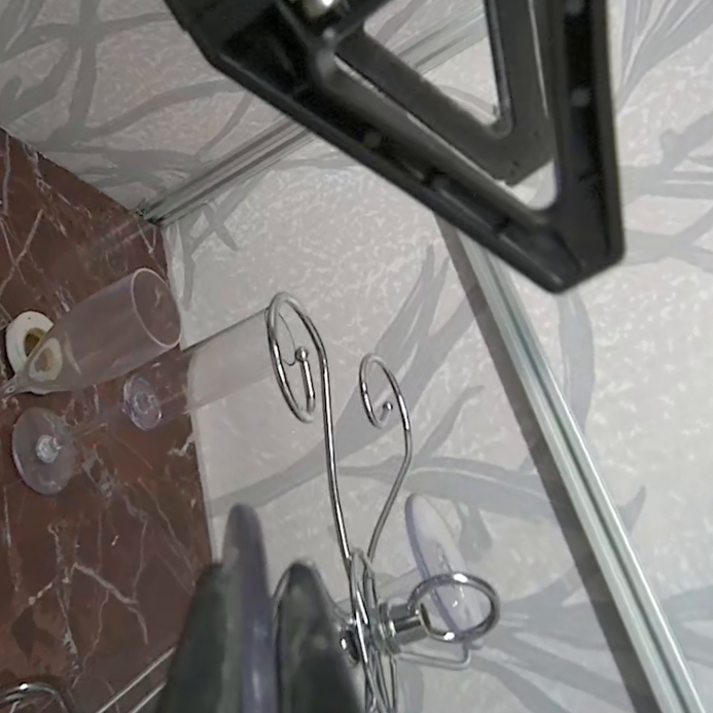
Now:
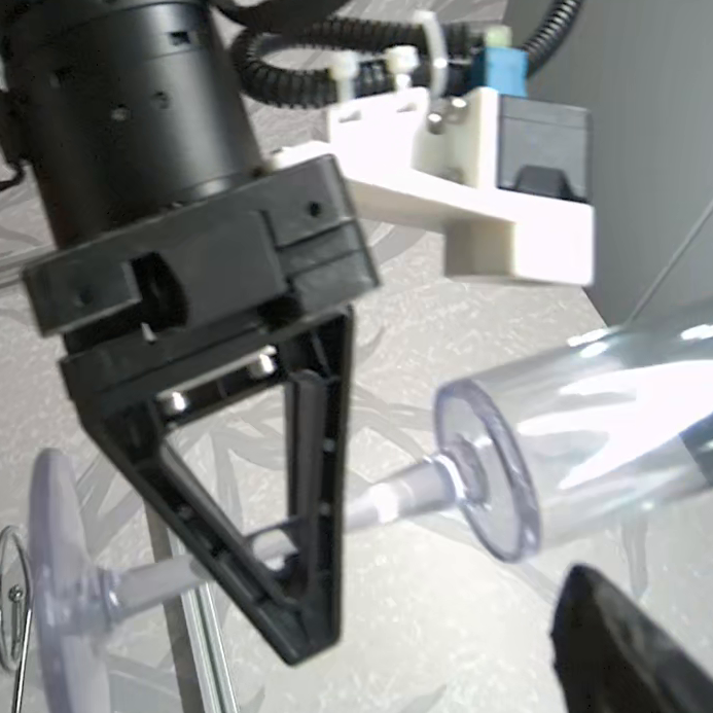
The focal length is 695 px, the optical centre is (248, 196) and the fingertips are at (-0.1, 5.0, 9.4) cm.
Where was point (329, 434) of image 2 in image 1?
out of view
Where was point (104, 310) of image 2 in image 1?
out of view
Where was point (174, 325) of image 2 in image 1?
out of view
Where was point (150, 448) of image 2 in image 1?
[304, 67]
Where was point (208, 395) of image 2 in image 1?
out of view
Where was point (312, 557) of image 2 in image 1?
[570, 165]
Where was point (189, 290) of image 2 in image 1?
out of view
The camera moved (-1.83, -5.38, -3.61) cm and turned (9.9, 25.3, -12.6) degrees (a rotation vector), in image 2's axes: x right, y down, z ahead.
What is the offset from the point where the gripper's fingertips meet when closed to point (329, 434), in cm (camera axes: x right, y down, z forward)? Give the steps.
Same point in image 1: out of view, so can't triangulate
Depth by eye ~ 16.4 cm
Right of the camera ~ 1.9 cm
Down from the camera ~ 5.3 cm
From the fingertips = (right, down, depth) - fingertips = (1.9, 5.3, 16.4) - (-0.1, 5.0, 9.4) = (2.0, 0.3, 7.0) cm
If I closed now, would that point be between the fingertips? no
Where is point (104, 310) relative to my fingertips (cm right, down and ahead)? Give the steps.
Same point in image 1: out of view, so can't triangulate
Depth by eye ~ 12.7 cm
Right of the camera ~ -2.6 cm
Down from the camera ~ 1.9 cm
From the fingertips = (right, down, depth) - fingertips = (-2.6, 1.9, 12.7) - (-0.1, 5.0, 9.4) = (-2.5, -3.1, 3.3) cm
If I closed now, would that point be between the fingertips? no
